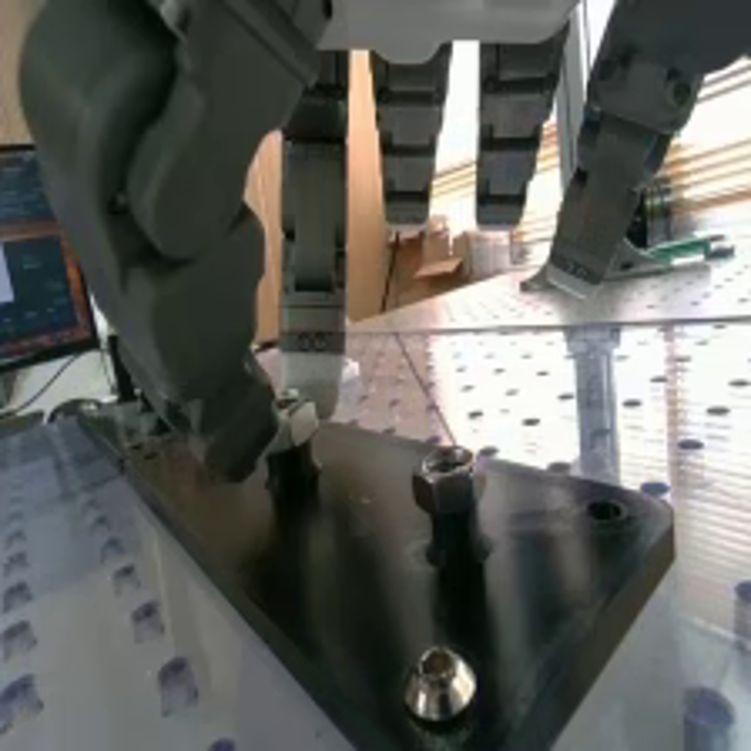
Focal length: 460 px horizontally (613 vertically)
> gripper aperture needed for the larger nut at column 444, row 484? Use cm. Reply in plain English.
It's about 1.1 centimeters across.
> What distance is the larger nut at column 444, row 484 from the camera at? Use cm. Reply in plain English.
The larger nut at column 444, row 484 sits about 8.2 centimeters away.
